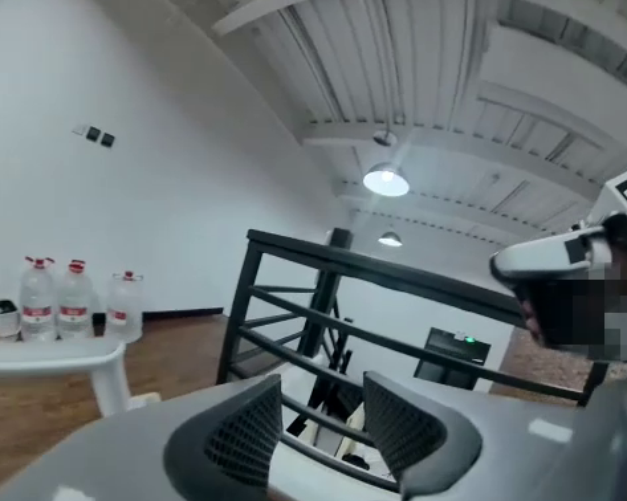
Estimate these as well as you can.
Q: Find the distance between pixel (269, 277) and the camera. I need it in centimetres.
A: 318.1 cm
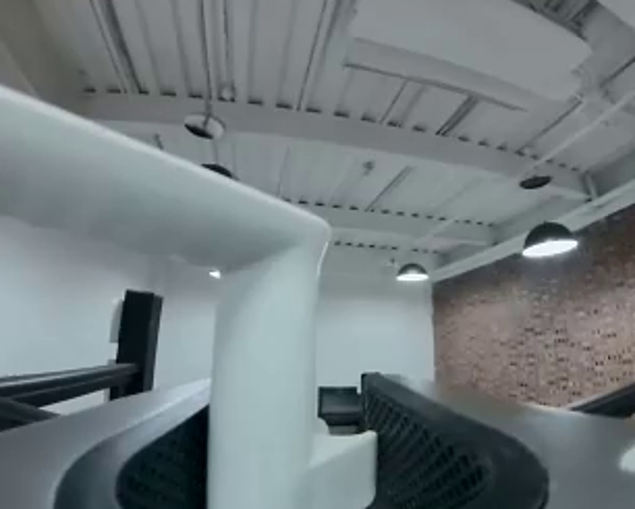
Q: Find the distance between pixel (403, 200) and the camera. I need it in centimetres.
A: 424.3 cm
